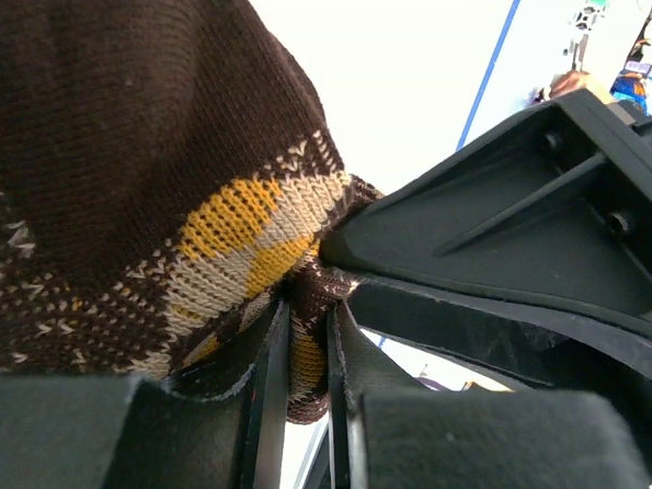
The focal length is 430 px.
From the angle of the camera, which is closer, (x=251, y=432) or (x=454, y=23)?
(x=251, y=432)

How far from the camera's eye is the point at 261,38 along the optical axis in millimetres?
74

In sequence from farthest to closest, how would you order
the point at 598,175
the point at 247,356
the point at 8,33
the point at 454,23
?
the point at 454,23 → the point at 598,175 → the point at 247,356 → the point at 8,33

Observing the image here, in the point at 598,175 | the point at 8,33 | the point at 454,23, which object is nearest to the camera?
the point at 8,33

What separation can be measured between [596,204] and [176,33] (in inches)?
4.49

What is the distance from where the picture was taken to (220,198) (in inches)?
3.19

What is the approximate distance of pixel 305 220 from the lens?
0.102 metres

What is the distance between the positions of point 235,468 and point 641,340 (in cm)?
9.1

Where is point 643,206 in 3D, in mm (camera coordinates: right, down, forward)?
(78, -9, 104)

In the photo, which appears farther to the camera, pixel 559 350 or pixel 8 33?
pixel 559 350

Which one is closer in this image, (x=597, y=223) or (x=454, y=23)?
(x=597, y=223)

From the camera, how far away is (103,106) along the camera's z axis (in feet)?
0.201

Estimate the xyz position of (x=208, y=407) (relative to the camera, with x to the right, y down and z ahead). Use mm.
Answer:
(-12, 17, 44)

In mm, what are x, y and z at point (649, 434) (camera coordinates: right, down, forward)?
(109, 64, 141)

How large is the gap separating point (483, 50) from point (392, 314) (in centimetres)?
17.9

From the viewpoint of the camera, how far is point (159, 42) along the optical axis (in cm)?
6.2

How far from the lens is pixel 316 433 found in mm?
304

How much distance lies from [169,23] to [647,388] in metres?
0.169

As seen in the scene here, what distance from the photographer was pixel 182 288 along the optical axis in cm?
8.6

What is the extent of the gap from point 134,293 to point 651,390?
157 mm

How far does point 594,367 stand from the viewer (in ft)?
0.499

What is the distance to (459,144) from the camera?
0.965 feet
